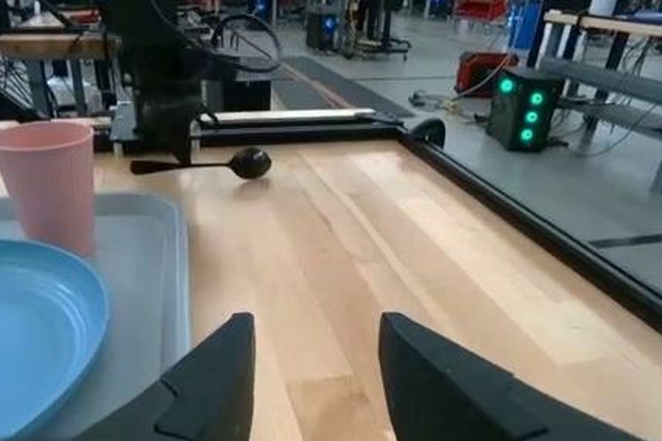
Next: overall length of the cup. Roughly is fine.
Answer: Roughly 0.10 m.
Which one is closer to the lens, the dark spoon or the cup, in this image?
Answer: The cup.
